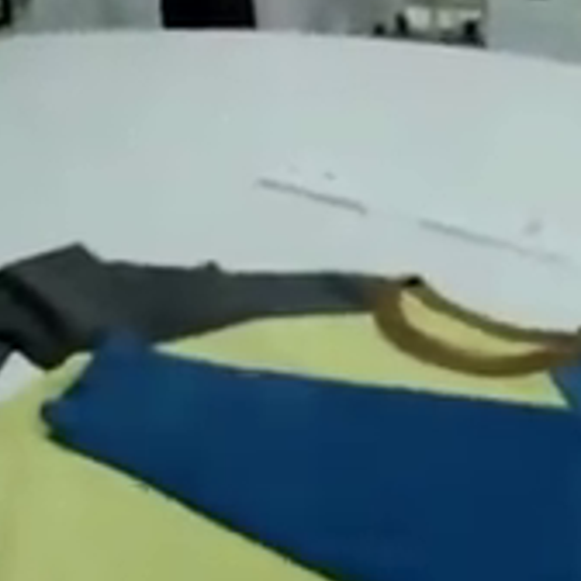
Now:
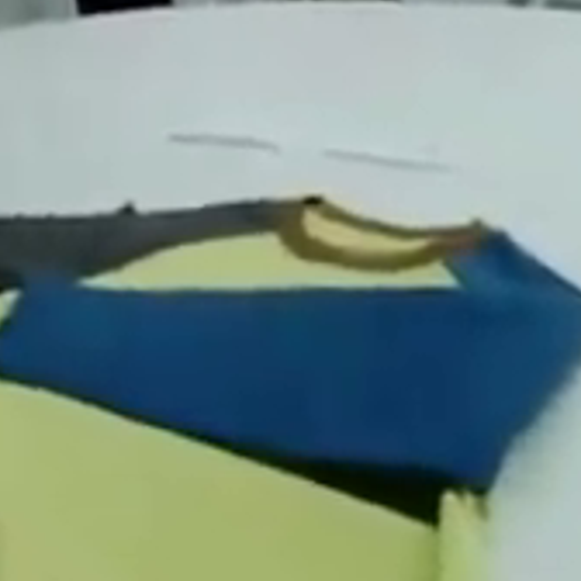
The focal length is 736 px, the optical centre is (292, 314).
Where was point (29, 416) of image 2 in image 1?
[98, 498]
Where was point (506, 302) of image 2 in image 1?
out of view
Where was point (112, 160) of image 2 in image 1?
[190, 201]
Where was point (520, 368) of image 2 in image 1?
out of view
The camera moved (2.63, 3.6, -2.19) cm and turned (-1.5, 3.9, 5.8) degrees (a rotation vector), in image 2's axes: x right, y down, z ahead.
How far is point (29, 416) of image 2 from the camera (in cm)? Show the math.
Match in image 1: (98, 498)
Lens distortion: too large to triangulate
Estimated depth ≈ 33.3 cm
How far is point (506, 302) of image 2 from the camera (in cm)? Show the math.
Match in image 1: out of view, so can't triangulate
Estimated depth ≈ 35.4 cm
